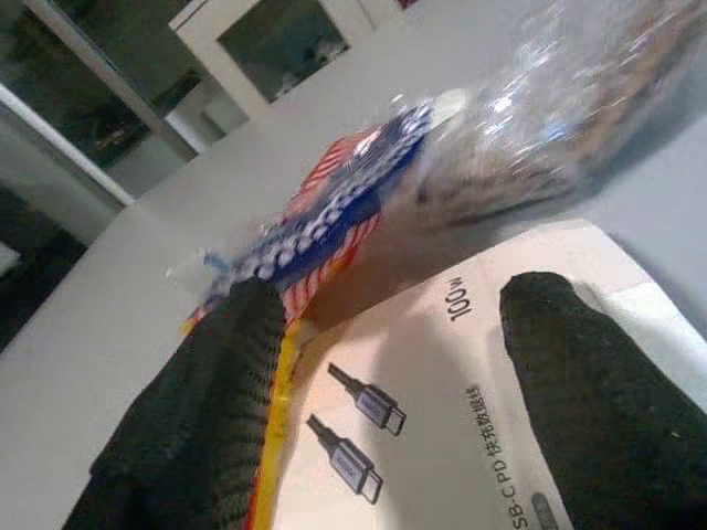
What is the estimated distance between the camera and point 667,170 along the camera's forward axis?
0.542 ft

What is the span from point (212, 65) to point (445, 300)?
3.216ft

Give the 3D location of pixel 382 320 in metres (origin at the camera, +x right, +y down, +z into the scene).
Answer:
(0.009, 0.020, 0.159)

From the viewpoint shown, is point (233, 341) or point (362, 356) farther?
point (362, 356)

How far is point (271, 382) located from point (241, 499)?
0.027m

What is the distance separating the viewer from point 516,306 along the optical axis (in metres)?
0.097

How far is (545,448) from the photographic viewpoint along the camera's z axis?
87mm

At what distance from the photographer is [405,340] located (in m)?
0.146

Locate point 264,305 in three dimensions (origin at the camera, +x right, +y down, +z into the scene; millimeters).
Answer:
(-19, 9, 94)

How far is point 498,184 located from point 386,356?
3.08 inches

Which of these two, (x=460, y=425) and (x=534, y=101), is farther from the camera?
(x=534, y=101)

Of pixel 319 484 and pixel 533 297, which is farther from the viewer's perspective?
pixel 319 484

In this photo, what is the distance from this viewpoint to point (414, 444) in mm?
120

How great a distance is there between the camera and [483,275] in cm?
14.8

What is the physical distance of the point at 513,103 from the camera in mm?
176

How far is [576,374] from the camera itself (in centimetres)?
7.1

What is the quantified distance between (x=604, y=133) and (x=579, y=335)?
0.116 meters

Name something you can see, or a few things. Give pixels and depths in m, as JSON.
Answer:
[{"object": "flat white card pack", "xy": [441, 387], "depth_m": 0.126}]
